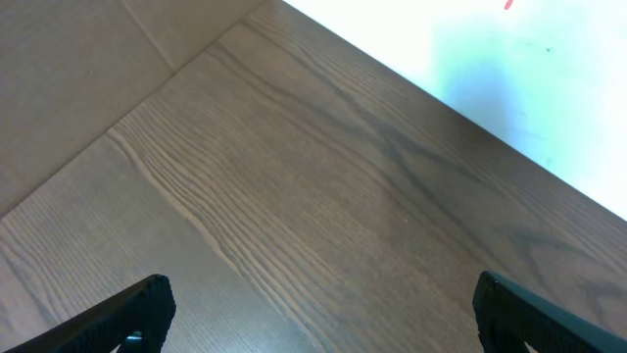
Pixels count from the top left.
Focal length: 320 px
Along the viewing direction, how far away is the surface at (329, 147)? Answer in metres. 0.439 m.
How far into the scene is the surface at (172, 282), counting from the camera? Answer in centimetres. Maybe 38.5 cm.
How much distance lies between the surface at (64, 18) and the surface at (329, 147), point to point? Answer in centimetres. About 34.1 cm, straight-line.
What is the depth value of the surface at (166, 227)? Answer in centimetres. Somewhere near 41.1 cm.
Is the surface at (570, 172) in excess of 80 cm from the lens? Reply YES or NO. NO
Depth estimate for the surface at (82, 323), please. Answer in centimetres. It's about 6.4 cm away.
